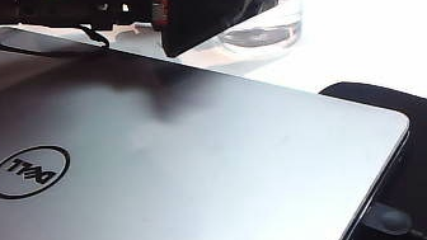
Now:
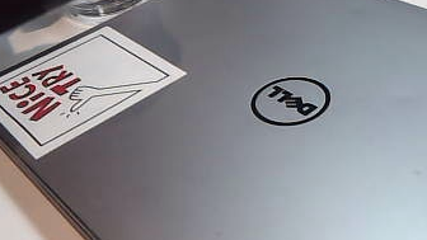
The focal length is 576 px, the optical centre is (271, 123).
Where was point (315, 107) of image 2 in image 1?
[54, 174]
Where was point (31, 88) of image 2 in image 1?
out of view
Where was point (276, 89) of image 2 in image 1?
[16, 162]
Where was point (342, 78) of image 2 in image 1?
[86, 140]
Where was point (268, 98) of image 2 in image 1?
[7, 172]
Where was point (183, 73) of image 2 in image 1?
out of view
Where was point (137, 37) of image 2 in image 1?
out of view
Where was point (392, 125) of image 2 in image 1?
[125, 178]
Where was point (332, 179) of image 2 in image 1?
out of view
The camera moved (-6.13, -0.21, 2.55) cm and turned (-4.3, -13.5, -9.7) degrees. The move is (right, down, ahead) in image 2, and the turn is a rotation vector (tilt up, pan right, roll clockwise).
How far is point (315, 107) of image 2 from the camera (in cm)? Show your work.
Match in image 1: (54, 174)
Lens distortion: small
With the camera's turn undone = (54, 174) rotated by (4.3, 13.5, 9.7) degrees = (197, 105)
Disparity in x = 197 - 315 = -118 px
Pixels from centre = 197 - 271 = -74 px
Depth = (focal length · move right - pixels from centre · move ahead) / disparity = (576 · (-6.13) - (-74) · 2.55) / (-118) = (-3530.88 - (-188.7)) / (-118) = -3342.18 / (-118) = 28.3 cm
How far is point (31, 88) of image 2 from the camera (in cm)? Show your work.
Match in image 1: out of view, so can't triangulate
Depth ≈ 33.0 cm
